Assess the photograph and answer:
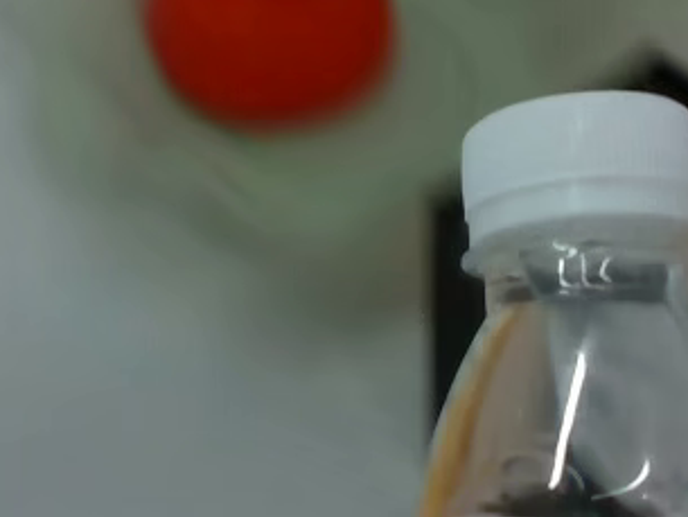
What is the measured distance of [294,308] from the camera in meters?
0.409

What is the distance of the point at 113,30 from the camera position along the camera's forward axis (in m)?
0.459

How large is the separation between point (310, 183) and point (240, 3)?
61 mm

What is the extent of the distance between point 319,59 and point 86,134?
0.080 m

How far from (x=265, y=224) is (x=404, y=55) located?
8.7 cm

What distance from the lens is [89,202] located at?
17.27 inches

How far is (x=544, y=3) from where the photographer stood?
1.509 feet

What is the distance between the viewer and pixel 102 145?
42.4 cm

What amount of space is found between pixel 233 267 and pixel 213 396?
0.048m

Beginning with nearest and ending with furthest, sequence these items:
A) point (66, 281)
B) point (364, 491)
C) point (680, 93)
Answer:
point (680, 93) → point (364, 491) → point (66, 281)

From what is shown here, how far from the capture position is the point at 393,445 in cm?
37.7

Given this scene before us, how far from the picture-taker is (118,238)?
0.428m

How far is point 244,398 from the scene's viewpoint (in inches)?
15.29

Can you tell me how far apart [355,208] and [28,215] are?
105 millimetres

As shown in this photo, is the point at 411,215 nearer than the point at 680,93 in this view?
No

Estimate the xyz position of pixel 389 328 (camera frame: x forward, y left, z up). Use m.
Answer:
(0.403, -0.013, -0.021)

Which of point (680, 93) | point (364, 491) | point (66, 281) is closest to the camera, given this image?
point (680, 93)

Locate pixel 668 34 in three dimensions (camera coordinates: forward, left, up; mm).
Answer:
(478, -112, 77)

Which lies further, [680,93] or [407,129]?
[407,129]

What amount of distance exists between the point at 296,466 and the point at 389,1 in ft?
0.581

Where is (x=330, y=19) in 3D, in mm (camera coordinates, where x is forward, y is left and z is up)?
(440, 4, 77)

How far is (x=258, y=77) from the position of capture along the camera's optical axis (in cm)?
43.9

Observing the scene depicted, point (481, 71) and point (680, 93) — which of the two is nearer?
point (680, 93)
